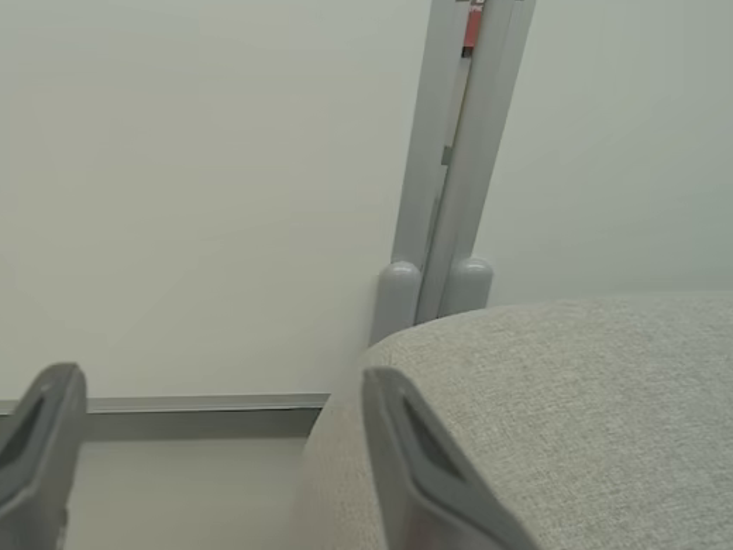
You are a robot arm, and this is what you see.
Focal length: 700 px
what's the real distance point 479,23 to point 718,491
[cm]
43.7
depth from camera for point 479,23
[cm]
62.0
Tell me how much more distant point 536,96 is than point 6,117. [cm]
11.1
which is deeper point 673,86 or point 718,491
point 673,86
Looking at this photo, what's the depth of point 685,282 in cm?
78.5
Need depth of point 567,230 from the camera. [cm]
72.7
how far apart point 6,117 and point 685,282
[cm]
67.2
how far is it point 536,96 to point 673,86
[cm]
11.8
